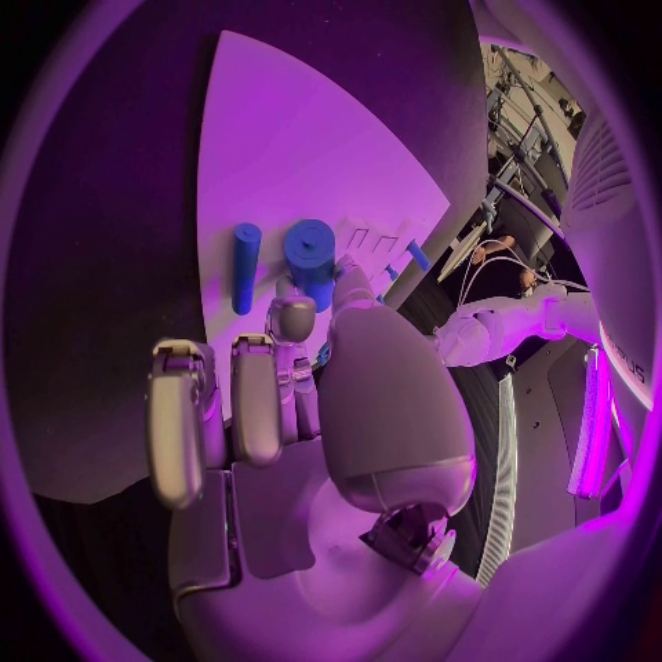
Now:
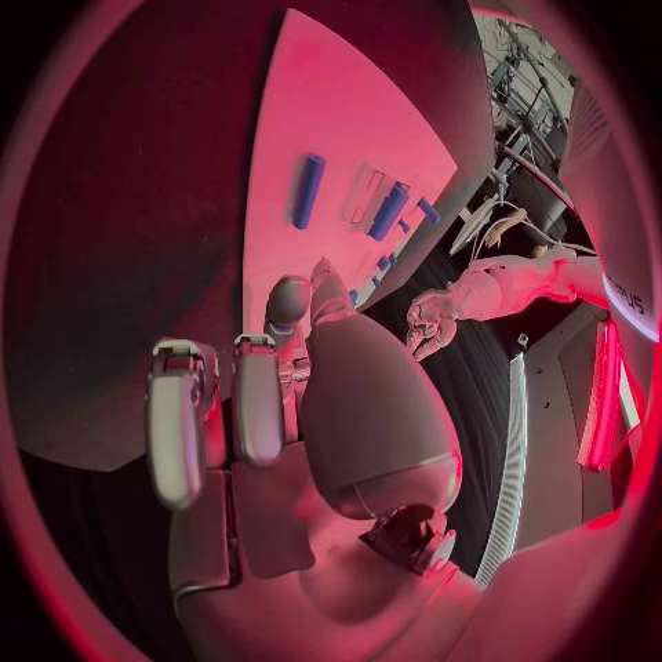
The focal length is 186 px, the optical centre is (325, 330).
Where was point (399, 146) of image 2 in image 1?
[386, 193]
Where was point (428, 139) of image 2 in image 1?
[420, 181]
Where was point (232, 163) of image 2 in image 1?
[168, 243]
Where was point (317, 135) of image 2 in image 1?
[278, 193]
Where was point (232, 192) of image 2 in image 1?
[175, 274]
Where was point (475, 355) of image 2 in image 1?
[464, 381]
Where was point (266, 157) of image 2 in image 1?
[211, 230]
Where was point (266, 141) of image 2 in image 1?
[208, 211]
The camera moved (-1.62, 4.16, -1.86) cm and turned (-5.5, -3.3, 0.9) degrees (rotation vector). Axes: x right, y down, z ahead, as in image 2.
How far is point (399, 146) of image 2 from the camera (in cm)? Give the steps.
In image 1: (386, 193)
Lens distortion: too large to triangulate
Depth by eye ≈ 15.2 cm
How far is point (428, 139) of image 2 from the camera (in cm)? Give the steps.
In image 1: (420, 181)
Lens distortion: too large to triangulate
Depth by eye ≈ 16.3 cm
